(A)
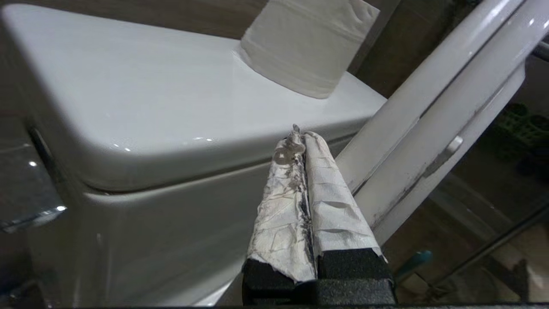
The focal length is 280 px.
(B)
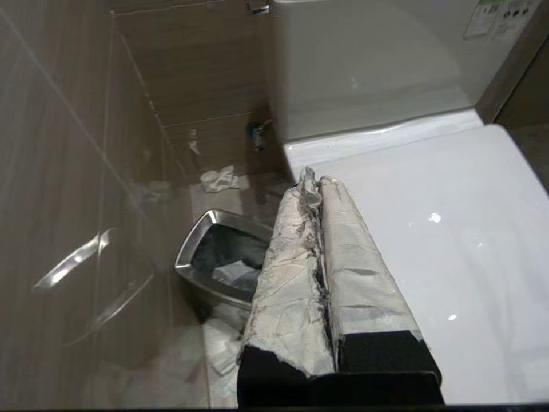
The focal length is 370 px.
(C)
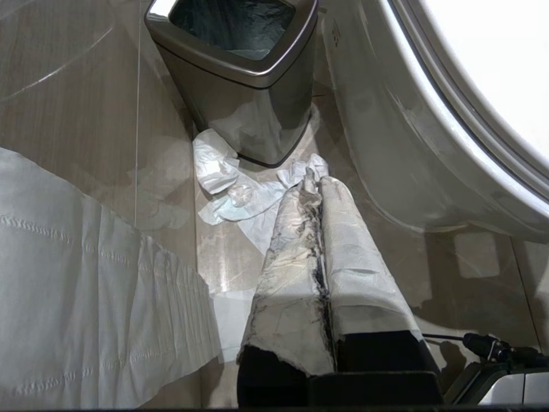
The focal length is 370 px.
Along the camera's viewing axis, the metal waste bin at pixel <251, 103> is 22.0 inches out.
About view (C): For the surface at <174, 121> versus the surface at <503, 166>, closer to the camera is the surface at <503, 166>.
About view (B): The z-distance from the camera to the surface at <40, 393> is 11.9 inches.
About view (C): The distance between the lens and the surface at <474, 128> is 10.9 inches.
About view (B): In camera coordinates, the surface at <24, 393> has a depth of 11.3 inches.
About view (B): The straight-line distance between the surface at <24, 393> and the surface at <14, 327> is 2.0 inches.
